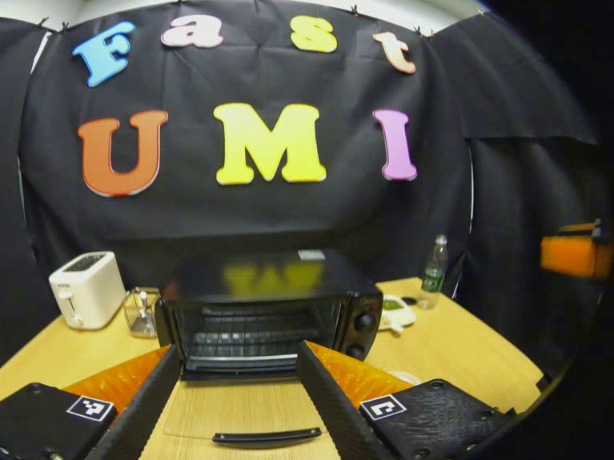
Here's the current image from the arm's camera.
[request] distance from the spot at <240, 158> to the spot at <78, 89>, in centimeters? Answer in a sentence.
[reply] Taking depth into account, the spot at <240, 158> and the spot at <78, 89> are 65.7 centimeters apart.
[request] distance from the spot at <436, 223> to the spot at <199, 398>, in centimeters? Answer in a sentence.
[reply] Taking depth into account, the spot at <436, 223> and the spot at <199, 398> are 98.0 centimeters apart.
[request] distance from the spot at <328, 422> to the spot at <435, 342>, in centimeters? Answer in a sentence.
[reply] Taking depth into account, the spot at <328, 422> and the spot at <435, 342> are 50.3 centimeters apart.
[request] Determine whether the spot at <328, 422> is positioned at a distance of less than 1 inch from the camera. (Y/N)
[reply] N
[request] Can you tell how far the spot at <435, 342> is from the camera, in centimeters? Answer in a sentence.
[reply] The distance between the lens and the spot at <435, 342> is 46.1 centimeters.
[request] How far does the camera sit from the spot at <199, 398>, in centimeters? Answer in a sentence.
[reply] Seen from the camera, the spot at <199, 398> lies at a depth of 29.3 centimeters.
